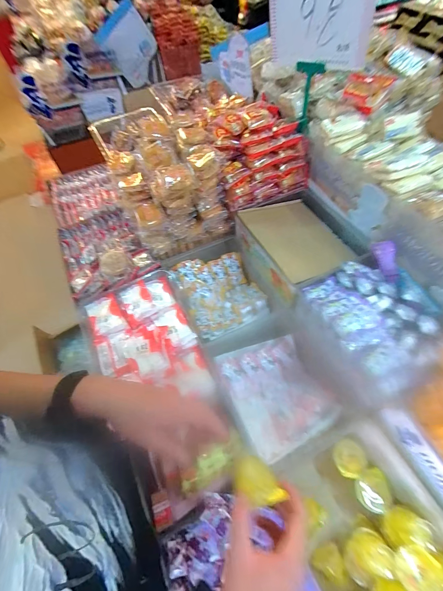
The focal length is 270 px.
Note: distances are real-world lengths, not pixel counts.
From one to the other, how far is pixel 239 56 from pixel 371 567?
4.174ft

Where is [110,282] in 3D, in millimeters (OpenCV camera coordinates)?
(-315, -37, 770)

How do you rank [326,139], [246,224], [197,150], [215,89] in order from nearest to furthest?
1. [326,139]
2. [197,150]
3. [246,224]
4. [215,89]

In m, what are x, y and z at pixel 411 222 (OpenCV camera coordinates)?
(0.389, -0.149, 0.559)

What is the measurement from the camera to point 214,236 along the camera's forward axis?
841 millimetres

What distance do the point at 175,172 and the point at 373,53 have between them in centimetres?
64.6

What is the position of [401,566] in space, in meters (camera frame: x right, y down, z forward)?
(0.303, 0.457, 0.460)

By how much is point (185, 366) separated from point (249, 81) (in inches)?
35.03

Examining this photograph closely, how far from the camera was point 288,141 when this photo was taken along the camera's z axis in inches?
28.20

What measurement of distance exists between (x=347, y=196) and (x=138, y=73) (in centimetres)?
162.3

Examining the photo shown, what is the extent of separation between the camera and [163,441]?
36.4cm

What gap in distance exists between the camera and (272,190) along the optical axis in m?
0.792

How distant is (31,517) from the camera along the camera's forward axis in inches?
9.03

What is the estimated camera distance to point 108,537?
11.60 inches

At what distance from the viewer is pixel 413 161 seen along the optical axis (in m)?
0.568

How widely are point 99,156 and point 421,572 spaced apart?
2119mm

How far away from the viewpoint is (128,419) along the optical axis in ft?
1.194

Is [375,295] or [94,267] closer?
[375,295]

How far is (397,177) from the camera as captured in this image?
56.4 cm

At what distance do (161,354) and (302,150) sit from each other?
2.118ft

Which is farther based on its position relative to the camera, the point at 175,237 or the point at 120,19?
the point at 120,19

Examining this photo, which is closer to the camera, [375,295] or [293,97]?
[375,295]

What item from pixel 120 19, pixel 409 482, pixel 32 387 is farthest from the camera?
pixel 120 19
